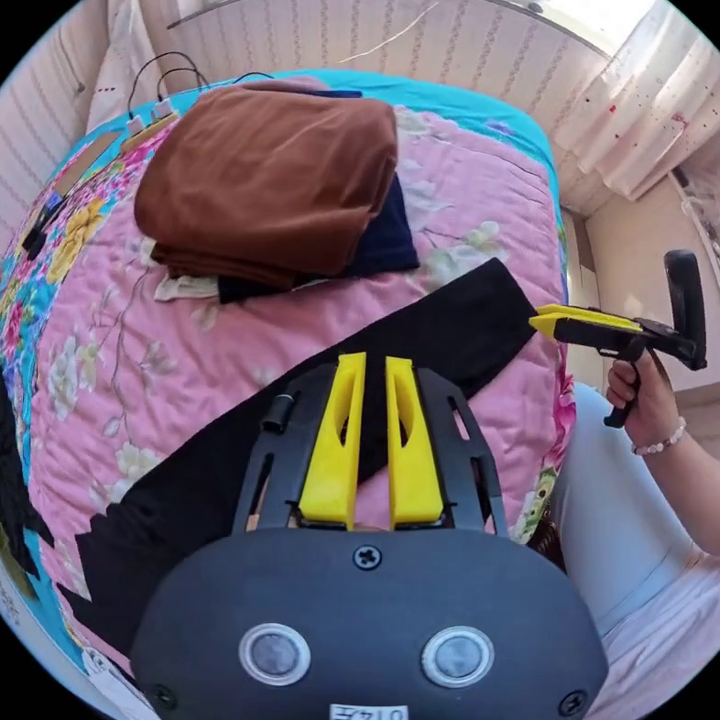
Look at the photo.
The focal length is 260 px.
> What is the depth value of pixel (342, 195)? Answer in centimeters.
Its depth is about 21.5cm.
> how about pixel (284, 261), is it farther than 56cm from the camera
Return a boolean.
false
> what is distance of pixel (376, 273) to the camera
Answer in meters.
0.278m.
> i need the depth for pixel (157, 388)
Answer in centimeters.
Close to 25.4cm.
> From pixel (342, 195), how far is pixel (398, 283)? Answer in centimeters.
11.3cm or so.
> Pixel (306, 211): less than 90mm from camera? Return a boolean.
false
